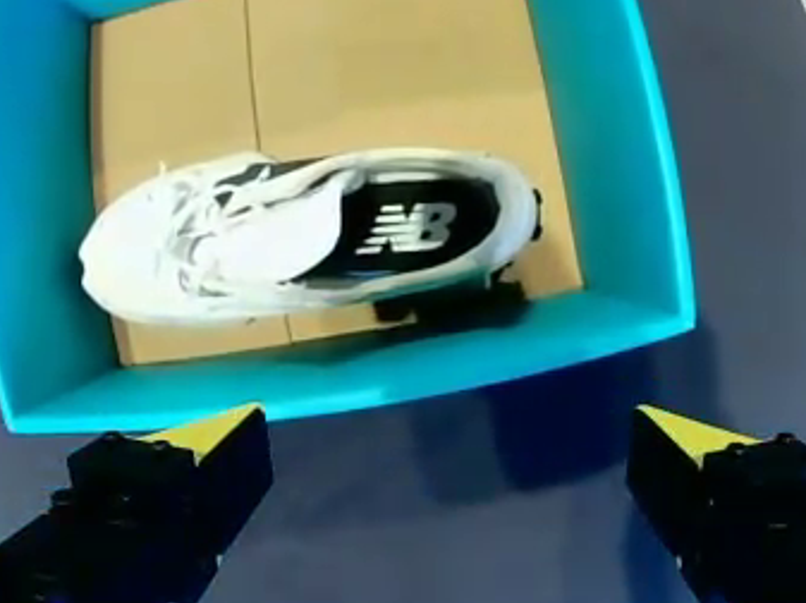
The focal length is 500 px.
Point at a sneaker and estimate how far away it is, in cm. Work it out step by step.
Location: (245, 235)
Edges: (297, 160), (319, 307)
Size in pixels = sqrt((319 - 297)^2 + (307 - 160)^2) = 149 px
True size ≈ 7.3 cm
Depth = focal length * true size / size in pixels = 500 * 7.3 / 149 = 24.5 cm
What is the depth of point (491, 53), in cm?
35.1
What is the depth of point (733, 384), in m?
0.374
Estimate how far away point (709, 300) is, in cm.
37.2
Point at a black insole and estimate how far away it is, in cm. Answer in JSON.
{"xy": [405, 228], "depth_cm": 29.5}
